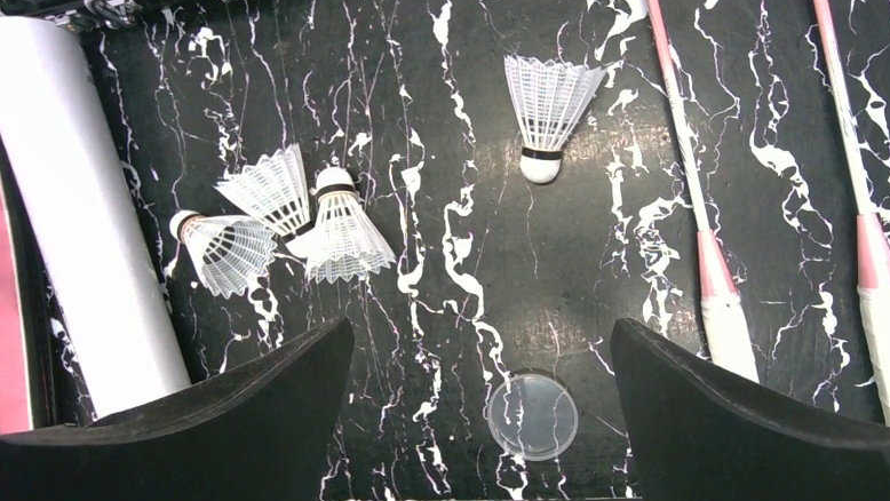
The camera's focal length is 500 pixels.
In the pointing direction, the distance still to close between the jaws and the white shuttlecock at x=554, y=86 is 0.182 m.
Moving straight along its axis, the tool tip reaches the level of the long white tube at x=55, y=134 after 0.219 m.
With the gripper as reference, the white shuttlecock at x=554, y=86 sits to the right.
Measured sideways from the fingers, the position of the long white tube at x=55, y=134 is 0.311 m left.
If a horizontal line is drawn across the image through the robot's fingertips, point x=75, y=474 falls below it.
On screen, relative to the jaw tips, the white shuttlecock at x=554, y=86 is higher.
